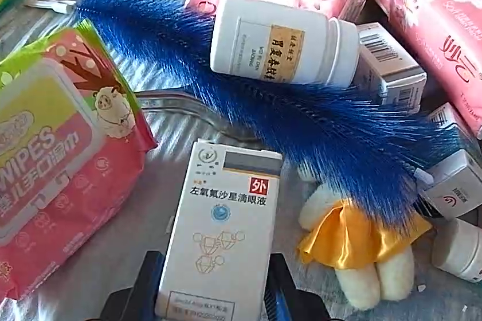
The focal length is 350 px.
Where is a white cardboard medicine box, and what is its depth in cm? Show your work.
Location: (220, 233)
Opposite edges: (171, 231), (271, 248)
Span in the image = √((271 - 171)² + (248 - 231)²) = 101 px
Real span ≈ 3.1 cm
Depth = focal length · real span / span in the image = 350 · 3.1 / 101 = 10.7 cm
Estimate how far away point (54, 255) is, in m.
0.179
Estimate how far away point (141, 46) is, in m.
0.249
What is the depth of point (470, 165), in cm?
15.3
